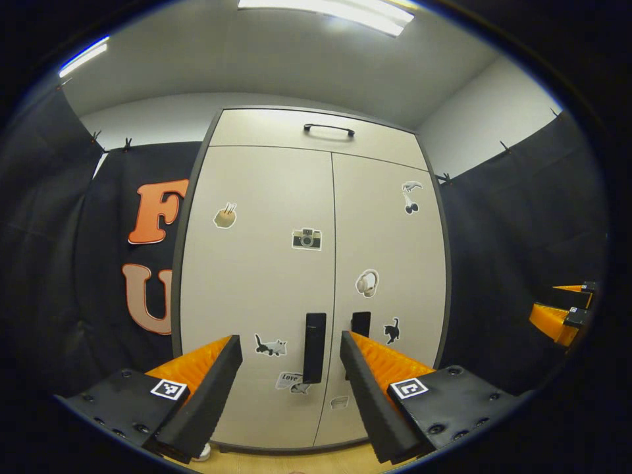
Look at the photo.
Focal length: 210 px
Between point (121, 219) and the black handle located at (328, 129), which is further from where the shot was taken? point (121, 219)
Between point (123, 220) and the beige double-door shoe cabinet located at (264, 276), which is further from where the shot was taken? point (123, 220)
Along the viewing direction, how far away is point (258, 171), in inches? 14.9 inches
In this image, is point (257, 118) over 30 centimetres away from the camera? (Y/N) Y
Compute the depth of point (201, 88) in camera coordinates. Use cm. 143.8 centimetres
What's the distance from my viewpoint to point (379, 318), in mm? 342 millimetres
